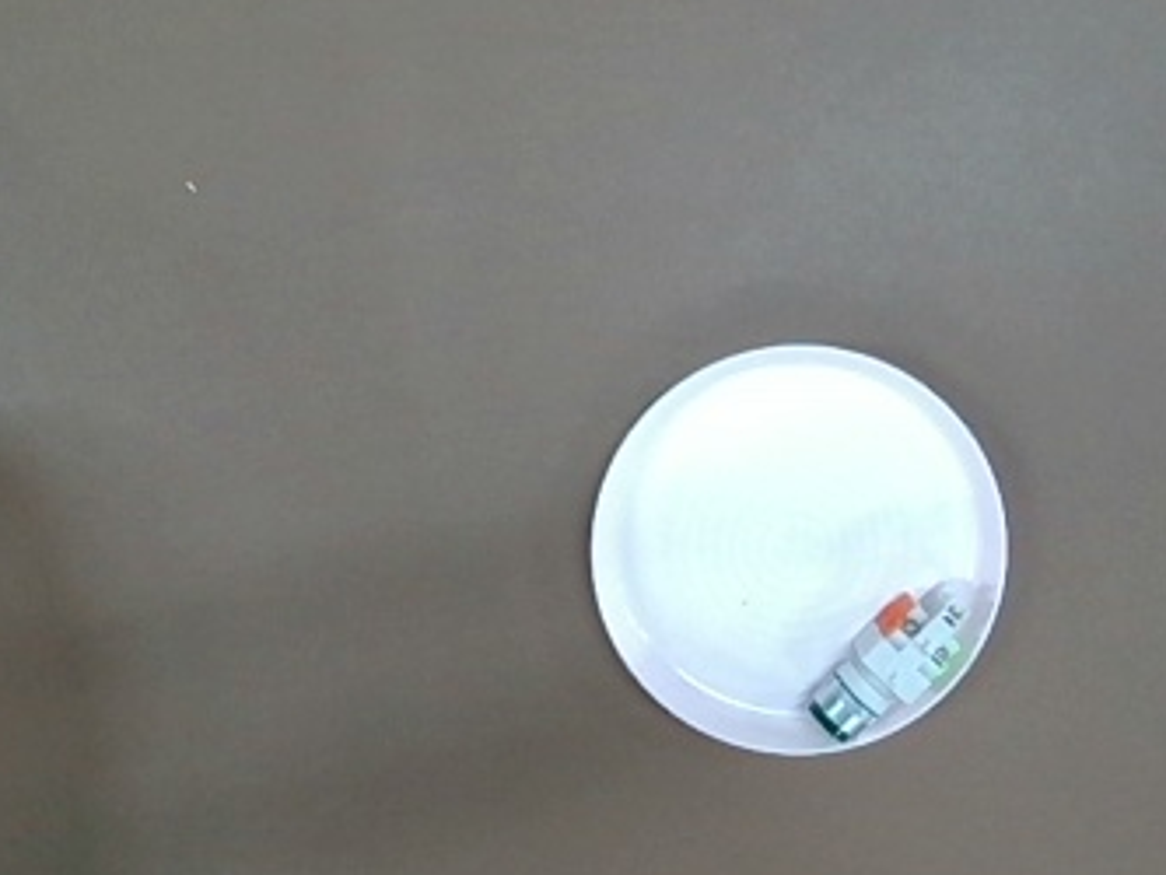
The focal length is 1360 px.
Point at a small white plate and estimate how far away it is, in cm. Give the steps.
Location: (796, 484)
Endpoints: (593, 551), (1006, 551)
Size in the image = 1006 - 593 = 413 px
Real size: about 18.5 cm
Depth = focal length * real size / size in the image = 1360 * 18.5 / 413 = 60.9 cm
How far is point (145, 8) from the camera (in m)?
0.594
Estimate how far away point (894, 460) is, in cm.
61.0
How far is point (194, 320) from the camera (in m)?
0.611
